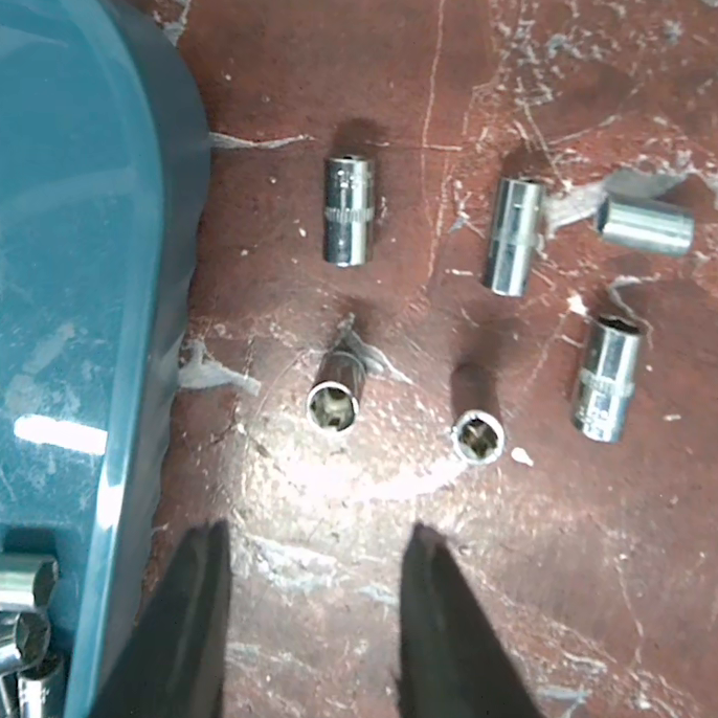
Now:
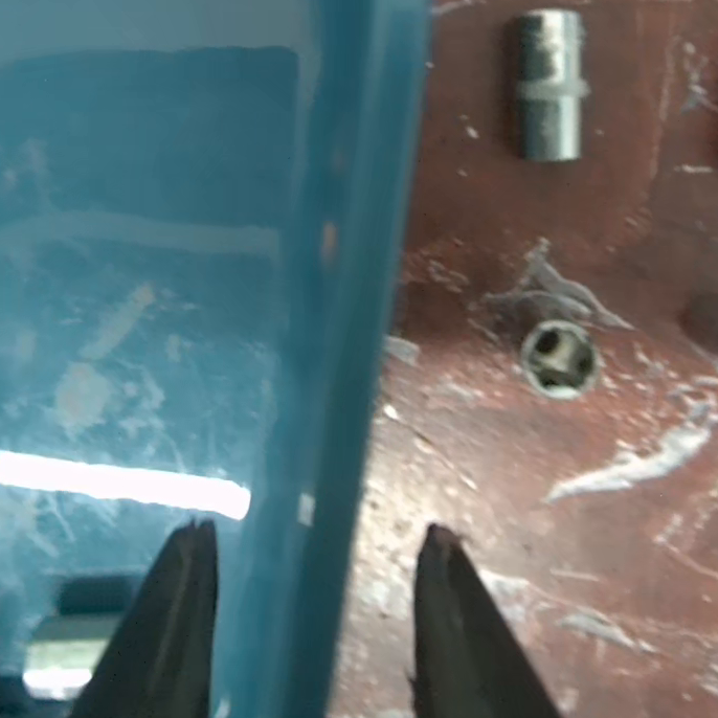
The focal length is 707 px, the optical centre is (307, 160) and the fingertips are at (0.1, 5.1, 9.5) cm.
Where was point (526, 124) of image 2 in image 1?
[329, 237]
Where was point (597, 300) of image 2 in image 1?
[388, 361]
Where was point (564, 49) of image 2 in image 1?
[354, 188]
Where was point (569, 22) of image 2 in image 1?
[359, 168]
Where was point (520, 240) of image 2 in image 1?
[335, 313]
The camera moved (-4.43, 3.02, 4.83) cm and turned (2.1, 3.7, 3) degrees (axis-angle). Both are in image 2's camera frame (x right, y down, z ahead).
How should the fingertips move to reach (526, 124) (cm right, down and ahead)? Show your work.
In image 1: (329, 237)
Lens distortion: small
With the camera's turn undone = (329, 237) rotated by (-2.1, -3.7, -3) degrees = (288, 263)
Shift in x = 288 - 526 = -238 px
Pixels from centre = 288 - 307 = -19 px
Depth = (focal length * move right - pixels from centre * move ahead) / shift = (707 * (-4.43) - (-19) * 4.83) / (-238) = (-3132.01 - (-91.77)) / (-238) = -3040.24 / (-238) = 12.8 cm
Right of the camera = (x - centre x) * depth / focal length = (526 - 307) * 12.8 / 707 = 4.0 cm
Down from the camera = (y - centre y) * depth / focal length = (124 - 160) * 12.8 / 707 = -0.7 cm
Offset = (right, down, depth) - fingertips = (4.0, -0.7, 12.8) - (0.1, 5.1, 9.5) = (3.9, -5.8, 3.3) cm
Would the fingertips close on that exact spot? no
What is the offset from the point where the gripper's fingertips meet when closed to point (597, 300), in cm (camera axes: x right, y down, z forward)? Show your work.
In image 1: (388, 361)
Lens distortion: small
With the camera's turn undone = (388, 361) rotated by (-2.1, -3.7, -3) degrees = (354, 385)
Shift in x = 354 - 597 = -243 px
Pixels from centre = 354 - 307 = 47 px
Depth = (focal length * move right - pixels from centre * move ahead) / shift = (707 * (-4.43) - 47 * 4.83) / (-243) = (-3132.01 - 227.01) / (-243) = -3359.02 / (-243) = 13.8 cm
Right of the camera = (x - centre x) * depth / focal length = (597 - 307) * 13.8 / 707 = 5.7 cm
Down from the camera = (y - centre y) * depth / focal length = (300 - 160) * 13.8 / 707 = 2.7 cm
Offset = (right, down, depth) - fingertips = (5.7, 2.7, 13.8) - (0.1, 5.1, 9.5) = (5.6, -2.4, 4.3) cm
Would the fingertips close on that exact spot? no
